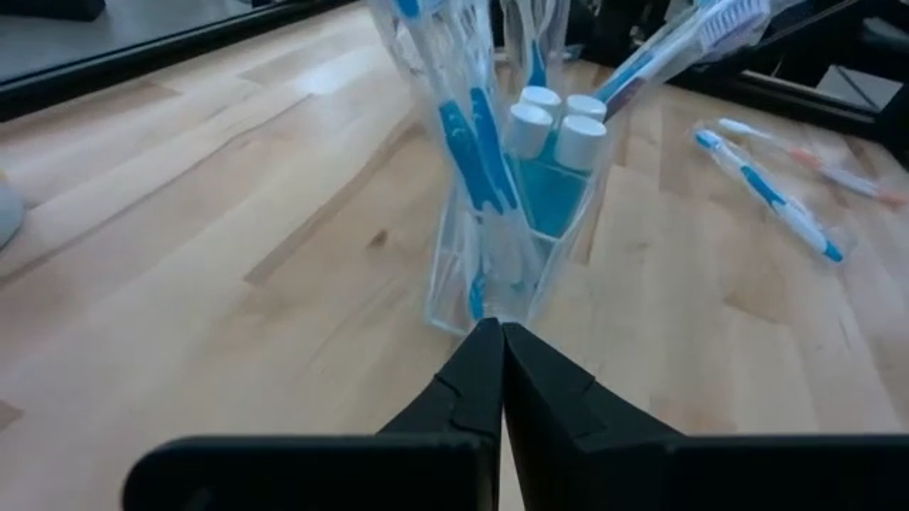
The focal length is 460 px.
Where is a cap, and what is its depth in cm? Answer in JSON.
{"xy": [583, 132], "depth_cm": 22.4}
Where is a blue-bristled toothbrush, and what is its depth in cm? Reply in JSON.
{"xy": [717, 26], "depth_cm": 23.8}
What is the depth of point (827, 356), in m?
0.27
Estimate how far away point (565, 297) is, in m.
0.28
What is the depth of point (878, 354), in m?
0.28
